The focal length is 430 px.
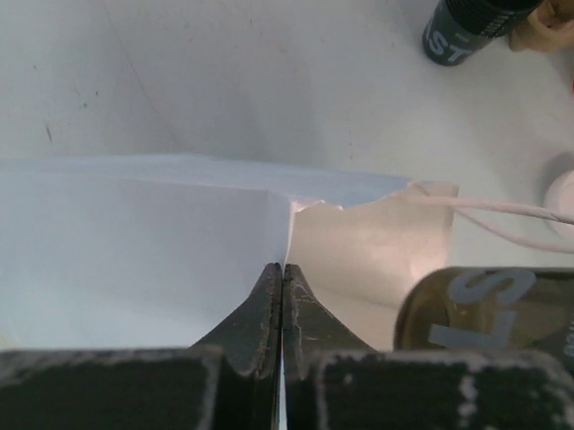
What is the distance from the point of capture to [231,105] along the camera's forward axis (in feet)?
1.624

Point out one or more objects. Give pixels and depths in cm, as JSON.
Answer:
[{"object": "dark cup", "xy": [474, 17], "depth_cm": 42.5}, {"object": "held cup", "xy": [511, 311], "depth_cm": 14.8}]

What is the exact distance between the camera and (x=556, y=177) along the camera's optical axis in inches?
20.86

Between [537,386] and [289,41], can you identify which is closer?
[537,386]

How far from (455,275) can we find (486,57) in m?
0.466

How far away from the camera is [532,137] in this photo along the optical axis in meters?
0.535

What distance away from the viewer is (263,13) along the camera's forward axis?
1.702 feet

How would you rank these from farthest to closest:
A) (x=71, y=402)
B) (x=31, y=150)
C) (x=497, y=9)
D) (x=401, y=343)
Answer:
(x=31, y=150) > (x=497, y=9) > (x=401, y=343) > (x=71, y=402)

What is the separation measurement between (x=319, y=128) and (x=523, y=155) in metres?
0.260

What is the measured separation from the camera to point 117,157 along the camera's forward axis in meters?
0.468

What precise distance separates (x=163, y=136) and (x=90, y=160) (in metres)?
0.081

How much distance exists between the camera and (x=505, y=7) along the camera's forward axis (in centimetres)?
43.7

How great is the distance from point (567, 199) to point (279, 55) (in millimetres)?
383

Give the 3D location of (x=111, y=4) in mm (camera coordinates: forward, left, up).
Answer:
(498, 205, 246)

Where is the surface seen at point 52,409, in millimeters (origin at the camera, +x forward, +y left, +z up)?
(31, 17, -14)

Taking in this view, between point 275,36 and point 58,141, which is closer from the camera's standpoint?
point 58,141

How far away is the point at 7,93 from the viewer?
467 mm

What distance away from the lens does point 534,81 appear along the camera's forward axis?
54.9 cm
